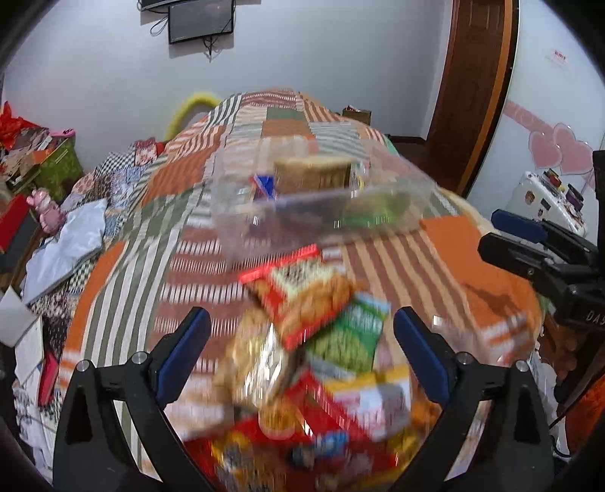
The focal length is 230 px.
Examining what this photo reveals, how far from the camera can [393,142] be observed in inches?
80.46

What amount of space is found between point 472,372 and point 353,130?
22.87 inches

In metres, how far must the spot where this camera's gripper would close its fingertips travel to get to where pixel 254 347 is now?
0.054

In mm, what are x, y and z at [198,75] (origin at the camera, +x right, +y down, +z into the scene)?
(-661, -1065, 1075)

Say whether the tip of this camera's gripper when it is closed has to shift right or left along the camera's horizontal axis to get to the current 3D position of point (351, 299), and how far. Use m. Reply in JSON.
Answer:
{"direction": "right", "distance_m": 0.040}

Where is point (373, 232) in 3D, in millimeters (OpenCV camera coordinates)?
(85, -14, 271)

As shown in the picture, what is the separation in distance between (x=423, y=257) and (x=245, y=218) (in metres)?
0.204

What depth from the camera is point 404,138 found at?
80.15 inches

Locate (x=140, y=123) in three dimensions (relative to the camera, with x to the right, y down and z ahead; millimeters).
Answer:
(-1084, -808, 1114)

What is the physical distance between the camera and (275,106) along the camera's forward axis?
600 mm

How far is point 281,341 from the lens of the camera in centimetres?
14.2

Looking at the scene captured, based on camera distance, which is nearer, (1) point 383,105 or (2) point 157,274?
(2) point 157,274

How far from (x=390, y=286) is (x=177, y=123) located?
1.612 meters

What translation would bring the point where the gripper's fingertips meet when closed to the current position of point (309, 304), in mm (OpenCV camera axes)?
(5, 6, 25)

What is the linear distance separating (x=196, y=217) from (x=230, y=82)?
1394 mm

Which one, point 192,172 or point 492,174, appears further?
point 492,174

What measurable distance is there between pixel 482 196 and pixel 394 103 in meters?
1.180

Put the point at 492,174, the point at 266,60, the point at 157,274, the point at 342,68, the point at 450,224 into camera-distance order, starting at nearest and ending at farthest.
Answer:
the point at 157,274, the point at 450,224, the point at 492,174, the point at 266,60, the point at 342,68

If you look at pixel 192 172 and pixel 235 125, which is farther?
pixel 235 125

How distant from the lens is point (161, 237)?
0.878 ft

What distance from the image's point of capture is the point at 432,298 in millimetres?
203

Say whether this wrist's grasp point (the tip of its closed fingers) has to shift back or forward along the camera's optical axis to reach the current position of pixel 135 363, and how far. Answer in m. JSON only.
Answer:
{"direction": "back", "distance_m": 0.073}

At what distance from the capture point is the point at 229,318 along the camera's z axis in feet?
0.640

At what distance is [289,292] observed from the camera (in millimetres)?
168

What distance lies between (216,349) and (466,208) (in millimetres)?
426

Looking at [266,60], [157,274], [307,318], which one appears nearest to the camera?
[307,318]

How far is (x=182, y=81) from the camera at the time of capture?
105.2 centimetres
